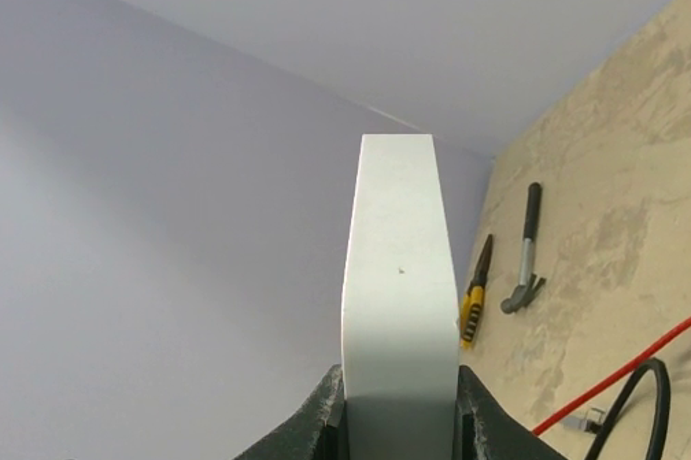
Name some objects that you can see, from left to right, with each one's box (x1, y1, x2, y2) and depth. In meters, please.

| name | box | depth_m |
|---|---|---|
| yellow black utility knife | [459, 234, 492, 349] | 0.769 |
| hammer | [500, 182, 546, 315] | 0.642 |

